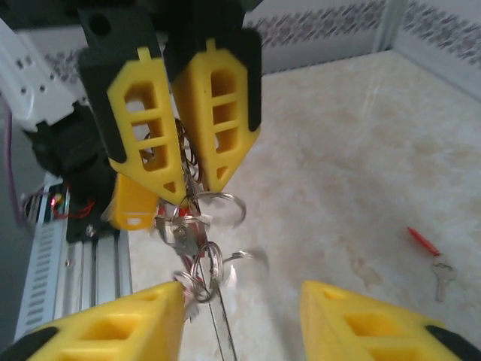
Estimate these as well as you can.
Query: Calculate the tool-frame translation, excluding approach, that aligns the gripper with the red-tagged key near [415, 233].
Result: 23.1 cm to the right, 15.5 cm down
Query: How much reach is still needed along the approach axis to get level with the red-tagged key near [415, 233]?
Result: Approximately 25.0 cm
